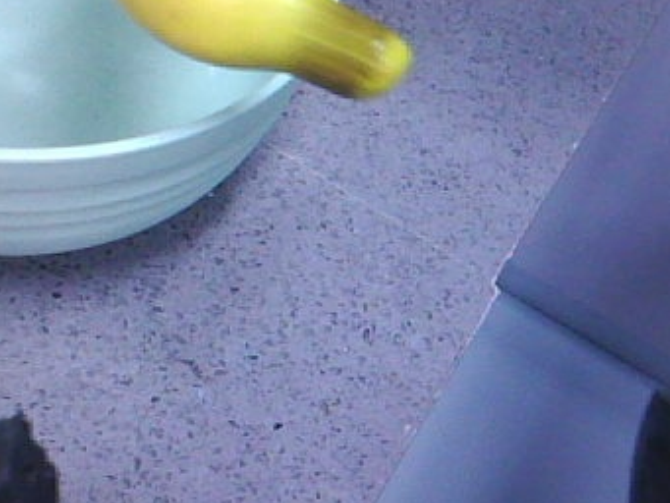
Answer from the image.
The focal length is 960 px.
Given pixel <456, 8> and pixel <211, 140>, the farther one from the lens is pixel <456, 8>.
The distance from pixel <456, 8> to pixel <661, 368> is 41 inches.
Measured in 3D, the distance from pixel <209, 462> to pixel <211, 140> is 4 inches.
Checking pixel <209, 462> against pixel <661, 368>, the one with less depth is pixel <209, 462>.
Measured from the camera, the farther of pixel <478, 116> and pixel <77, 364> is pixel <478, 116>.
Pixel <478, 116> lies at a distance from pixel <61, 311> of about 8 inches.
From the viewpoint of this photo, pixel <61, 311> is 12 inches away.
